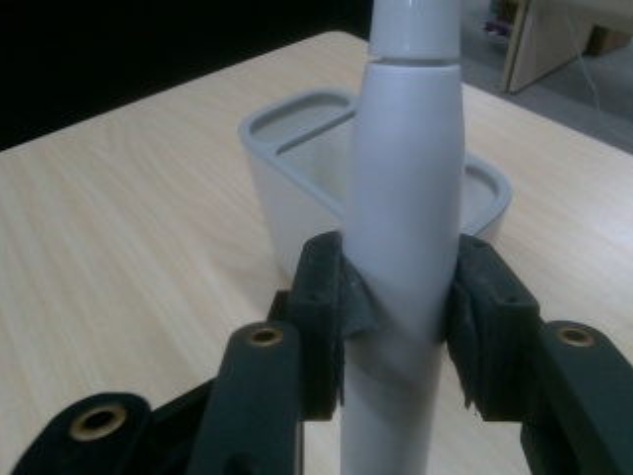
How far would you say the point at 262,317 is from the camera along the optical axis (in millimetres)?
295

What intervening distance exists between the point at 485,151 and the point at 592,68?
2.005 m

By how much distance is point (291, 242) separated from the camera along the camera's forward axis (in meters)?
0.270

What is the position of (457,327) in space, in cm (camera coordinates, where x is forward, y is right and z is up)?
(8.6, 2.9, -1.8)

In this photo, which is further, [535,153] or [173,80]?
[173,80]

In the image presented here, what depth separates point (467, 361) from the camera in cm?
7.9

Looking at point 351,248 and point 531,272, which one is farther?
point 531,272

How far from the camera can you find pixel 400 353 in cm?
9.1

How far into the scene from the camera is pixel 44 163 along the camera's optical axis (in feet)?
1.454

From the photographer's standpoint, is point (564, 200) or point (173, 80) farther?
point (173, 80)

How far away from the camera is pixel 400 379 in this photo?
0.307 feet

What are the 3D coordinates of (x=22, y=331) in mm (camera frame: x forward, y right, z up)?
(306, -197, -63)

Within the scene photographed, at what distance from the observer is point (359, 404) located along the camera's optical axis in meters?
0.102

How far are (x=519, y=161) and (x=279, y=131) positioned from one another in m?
0.245

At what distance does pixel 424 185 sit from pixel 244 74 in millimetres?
519

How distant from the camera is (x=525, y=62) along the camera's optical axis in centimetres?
170.1

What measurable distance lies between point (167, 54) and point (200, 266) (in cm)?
67.6

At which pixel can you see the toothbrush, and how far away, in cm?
[406,198], 7.9 cm
